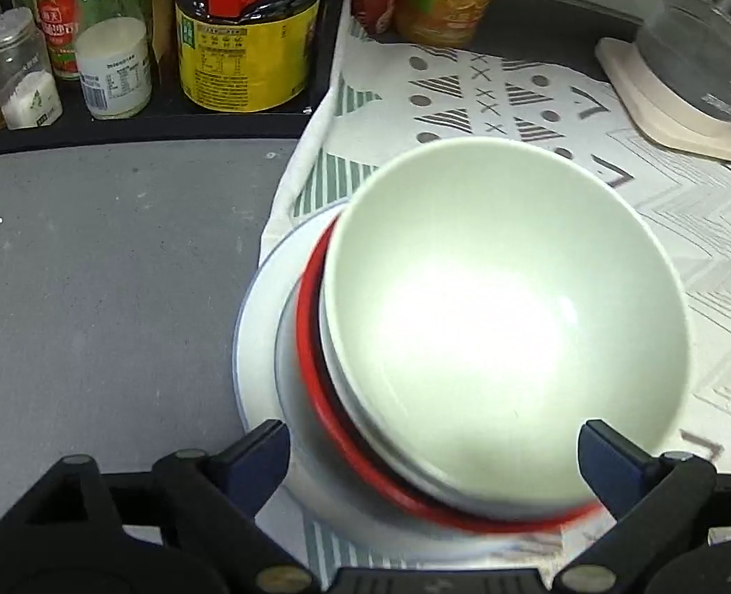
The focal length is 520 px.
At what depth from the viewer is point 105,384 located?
26.4 centimetres

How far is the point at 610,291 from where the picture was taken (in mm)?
214

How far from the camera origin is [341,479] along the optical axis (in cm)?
21.1

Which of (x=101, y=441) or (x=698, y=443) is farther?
(x=698, y=443)

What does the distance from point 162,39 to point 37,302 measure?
0.20 meters

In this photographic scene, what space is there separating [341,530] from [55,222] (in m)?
0.26

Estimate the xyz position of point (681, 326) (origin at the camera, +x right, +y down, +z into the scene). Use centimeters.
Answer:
(12.9, 1.2, 18.6)

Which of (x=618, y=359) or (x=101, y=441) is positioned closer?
(x=618, y=359)

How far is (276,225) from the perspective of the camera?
30.4 centimetres

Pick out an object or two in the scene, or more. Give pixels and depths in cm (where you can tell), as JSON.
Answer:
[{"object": "glass kettle", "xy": [722, 38]}, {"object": "red-rimmed plate", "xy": [310, 325], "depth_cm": 18.1}, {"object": "wide white plate", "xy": [256, 318], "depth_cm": 26.0}, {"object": "patterned cloth", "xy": [708, 227], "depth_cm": 39.5}, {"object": "pale green bowl", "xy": [505, 318], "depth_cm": 22.9}]

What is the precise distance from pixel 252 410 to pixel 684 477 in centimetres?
19.3

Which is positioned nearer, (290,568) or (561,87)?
(290,568)

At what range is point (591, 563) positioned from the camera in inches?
2.38

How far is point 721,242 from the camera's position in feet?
1.28

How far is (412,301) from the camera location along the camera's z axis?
0.719ft

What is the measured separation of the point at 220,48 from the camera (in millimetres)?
286

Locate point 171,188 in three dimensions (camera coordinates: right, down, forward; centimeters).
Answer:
(-13.1, -7.2, 32.8)

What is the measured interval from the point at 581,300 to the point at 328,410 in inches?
5.03
